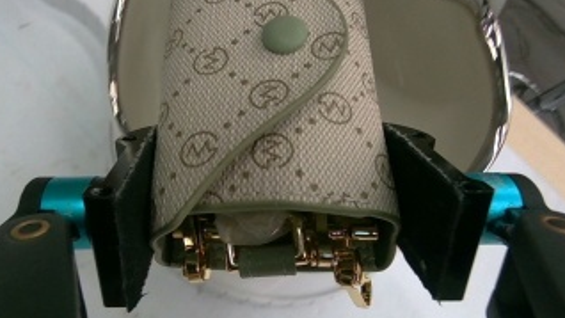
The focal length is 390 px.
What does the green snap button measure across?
0.010m
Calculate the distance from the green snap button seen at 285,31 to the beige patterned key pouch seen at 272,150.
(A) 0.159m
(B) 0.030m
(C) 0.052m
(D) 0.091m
(B)
